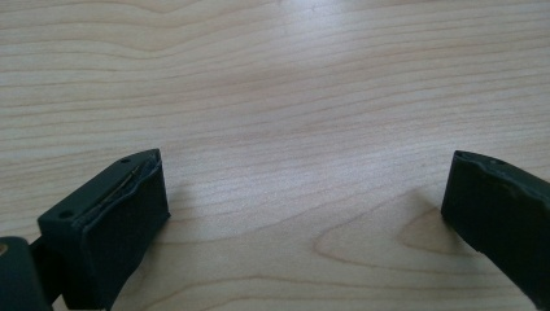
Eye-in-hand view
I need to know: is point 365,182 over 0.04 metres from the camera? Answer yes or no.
yes
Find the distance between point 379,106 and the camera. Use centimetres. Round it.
11 centimetres or so.
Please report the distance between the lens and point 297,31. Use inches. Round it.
Approximately 5 inches.
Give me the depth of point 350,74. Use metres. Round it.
Depth: 0.12 metres.
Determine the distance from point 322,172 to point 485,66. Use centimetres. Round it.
My estimate is 9 centimetres.
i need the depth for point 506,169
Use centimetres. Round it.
Somewhere near 7 centimetres.
